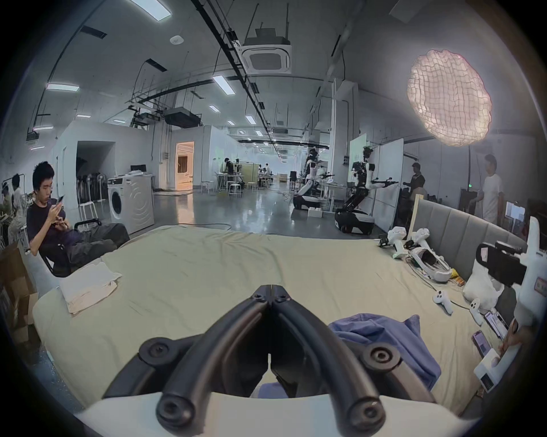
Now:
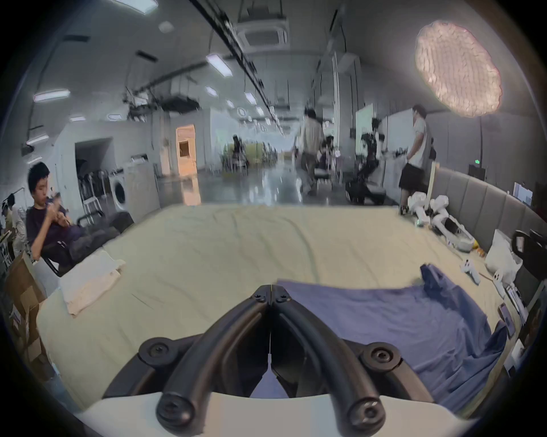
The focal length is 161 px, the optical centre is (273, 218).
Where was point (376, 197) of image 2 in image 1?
[364, 226]
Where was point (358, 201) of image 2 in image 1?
[346, 230]
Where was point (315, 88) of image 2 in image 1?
[313, 113]
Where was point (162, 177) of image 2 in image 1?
[159, 190]
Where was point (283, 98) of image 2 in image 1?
[282, 121]
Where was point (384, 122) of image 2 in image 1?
[376, 151]
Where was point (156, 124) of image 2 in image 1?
[158, 135]
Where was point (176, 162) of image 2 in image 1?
[173, 176]
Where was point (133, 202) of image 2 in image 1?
[128, 214]
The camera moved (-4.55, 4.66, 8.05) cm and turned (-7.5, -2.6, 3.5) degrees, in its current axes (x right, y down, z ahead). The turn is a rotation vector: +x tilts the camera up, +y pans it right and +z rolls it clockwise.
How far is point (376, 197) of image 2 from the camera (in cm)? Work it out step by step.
Match in image 1: (364, 226)
Lens distortion: too large to triangulate
Depth by eye ≈ 229.4 cm
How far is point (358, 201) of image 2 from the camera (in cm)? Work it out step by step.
Match in image 1: (346, 230)
Lens distortion: too large to triangulate
Depth by eye ≈ 241.1 cm
